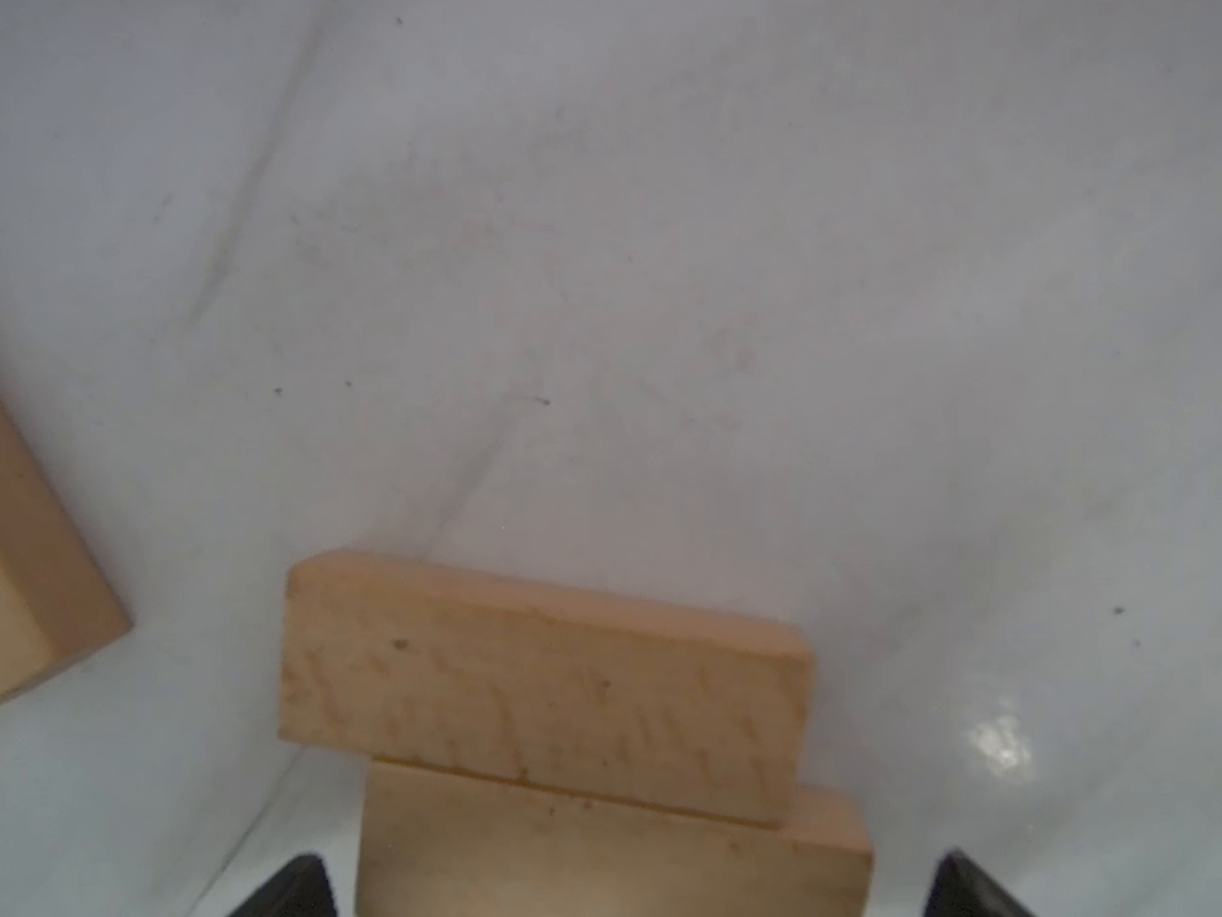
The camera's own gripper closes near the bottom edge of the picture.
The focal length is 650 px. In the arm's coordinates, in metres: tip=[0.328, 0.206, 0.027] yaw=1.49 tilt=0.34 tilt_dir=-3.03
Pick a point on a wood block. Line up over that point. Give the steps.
Wood block: pixel (489, 861)
Spot straight below the gripper: (620, 875)
Offset right in the picture ≈ -0.020 m
Offset up in the picture ≈ 0.002 m
Picture right, in the arm's axes = (cos(yaw), sin(yaw)) = (cos(1.49), sin(1.49)) = (0.081, 0.997)
Picture up, in the arm's axes = (-sin(yaw), cos(yaw)) = (-0.997, 0.081)
Move = offset right × picture right + offset up × picture up = -0.020 × (0.081, 0.997) + 0.002 × (-0.997, 0.081) = (-0.004, -0.020) m
Goal = tip + move = (0.328, 0.206) + (-0.004, -0.020) = (0.324, 0.186) m
Length of the move = √((-0.004)² + (-0.020)²) = 0.02040 m
Lined up before moving (within 0.02 m)? 0.02040 ≥ 0.02, so no
